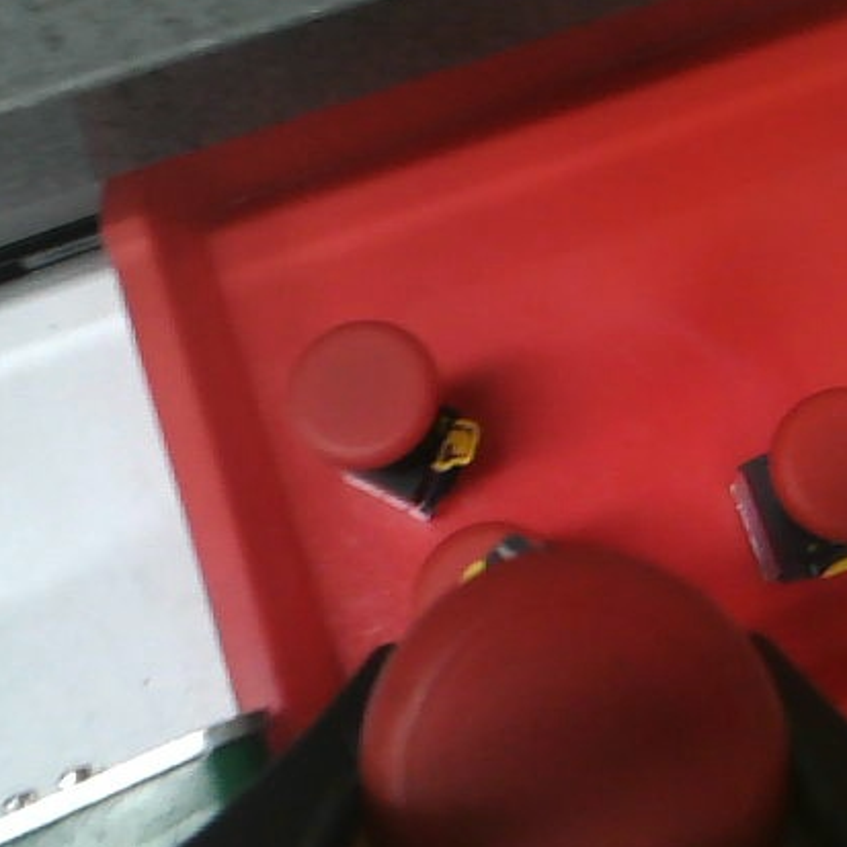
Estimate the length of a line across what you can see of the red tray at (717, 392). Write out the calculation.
True size ≈ 20.0 cm
Edges: (611, 21), (792, 652)
Size in the image = √((792 - 611)² + (652 - 21)²) = 656 px
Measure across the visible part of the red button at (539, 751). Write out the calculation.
True size ≈ 3.6 cm
Edges: (361, 751), (786, 751)
Size in the image = 786 - 361 = 425 px
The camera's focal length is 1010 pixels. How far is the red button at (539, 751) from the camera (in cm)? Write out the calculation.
Depth = focal length × true size / size in the image = 1010 × 3.6 / 425 = 8.6 cm
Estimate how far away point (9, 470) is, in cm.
32.4
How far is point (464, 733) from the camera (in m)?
0.082
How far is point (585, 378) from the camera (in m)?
0.327
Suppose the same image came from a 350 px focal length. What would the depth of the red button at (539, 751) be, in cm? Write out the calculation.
Depth = focal length × true size / size in the image = 350 × 3.6 / 425 = 3.0 cm
